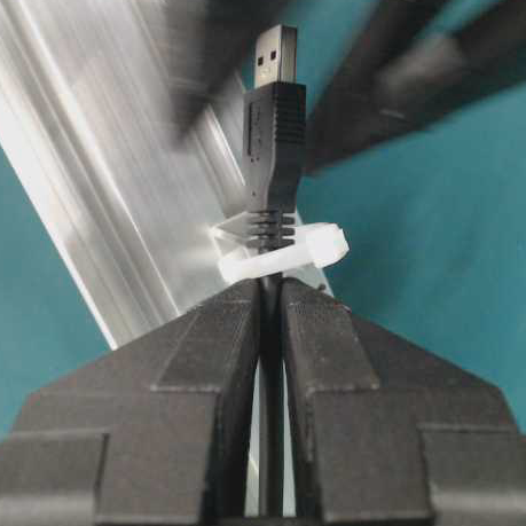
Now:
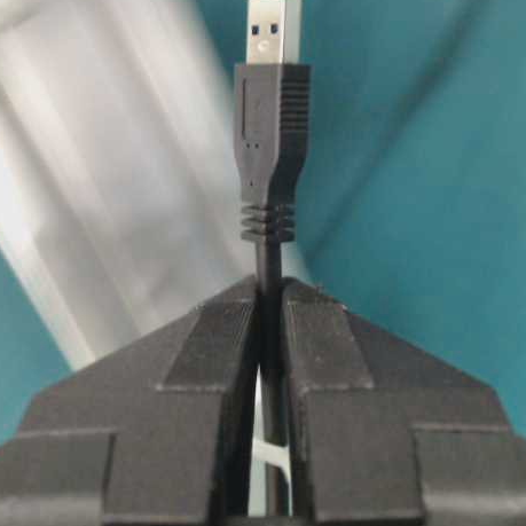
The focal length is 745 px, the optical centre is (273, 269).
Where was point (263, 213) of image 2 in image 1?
moved
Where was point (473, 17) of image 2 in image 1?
out of view
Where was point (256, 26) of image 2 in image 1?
moved
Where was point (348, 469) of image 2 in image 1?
on the gripper
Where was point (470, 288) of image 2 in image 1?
[451, 194]
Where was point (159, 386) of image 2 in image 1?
on the gripper
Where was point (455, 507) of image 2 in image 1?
on the gripper
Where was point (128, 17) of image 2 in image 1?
out of view
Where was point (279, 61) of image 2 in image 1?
moved
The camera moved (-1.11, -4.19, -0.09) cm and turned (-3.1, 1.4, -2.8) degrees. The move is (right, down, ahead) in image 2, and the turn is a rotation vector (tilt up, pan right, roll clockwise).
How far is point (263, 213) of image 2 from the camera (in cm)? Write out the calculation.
In image 1: it moved, so can't triangulate
Depth by eye ≈ 13.1 cm
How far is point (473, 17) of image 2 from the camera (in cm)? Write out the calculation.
In image 1: out of view, so can't triangulate
Depth by eye ≈ 22.7 cm
